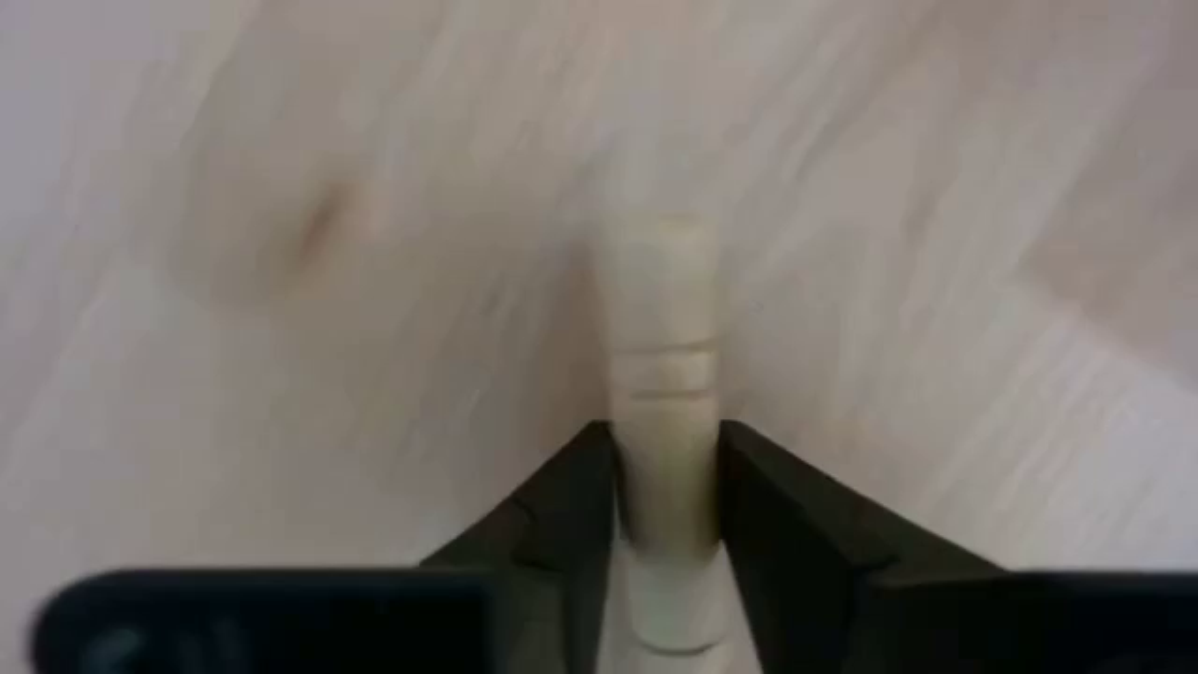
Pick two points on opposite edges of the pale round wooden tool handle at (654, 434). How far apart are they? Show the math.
Actual size: about 1.7 cm
Edge pixels: (615, 435), (718, 433)
Apparent size = sqrt((718 - 615)^2 + (435 - 433)^2) = 103 px
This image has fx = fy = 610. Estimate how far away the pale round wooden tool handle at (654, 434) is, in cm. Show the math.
Distance from the camera = focal length * actual size / apparent size = 610 * 1.7 / 103 = 10.1 cm
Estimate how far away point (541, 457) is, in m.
0.112
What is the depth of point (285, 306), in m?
0.106
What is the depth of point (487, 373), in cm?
11.0
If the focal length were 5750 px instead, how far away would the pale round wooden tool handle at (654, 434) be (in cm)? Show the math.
Distance from the camera = focal length * actual size / apparent size = 5750 * 1.7 / 103 = 94.9 cm
